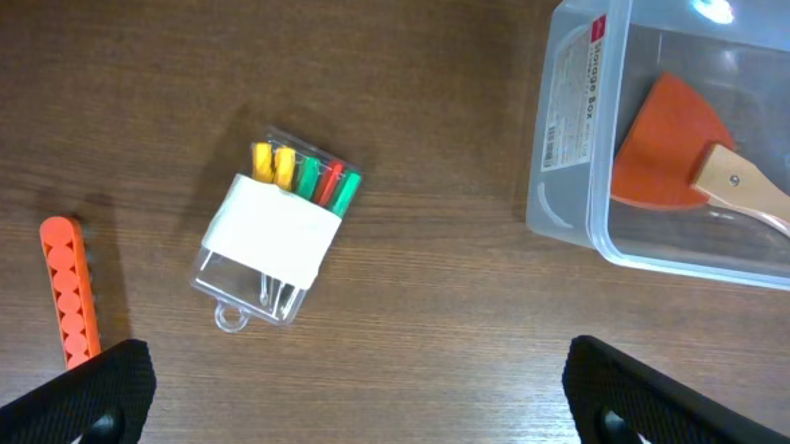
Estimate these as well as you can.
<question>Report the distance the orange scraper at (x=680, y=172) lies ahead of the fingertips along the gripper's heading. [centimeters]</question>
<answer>Approximately 21.7cm.</answer>
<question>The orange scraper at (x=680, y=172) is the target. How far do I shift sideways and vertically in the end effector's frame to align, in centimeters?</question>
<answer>Move the gripper 22.7cm to the right and 4.1cm down.</answer>
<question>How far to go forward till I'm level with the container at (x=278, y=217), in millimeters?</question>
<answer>The container at (x=278, y=217): 162mm.</answer>
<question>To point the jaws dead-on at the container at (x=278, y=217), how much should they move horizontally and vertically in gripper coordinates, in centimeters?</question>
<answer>The alignment correction needed for the container at (x=278, y=217) in the end effector's frame is 5.0cm to the left and 4.9cm down.</answer>
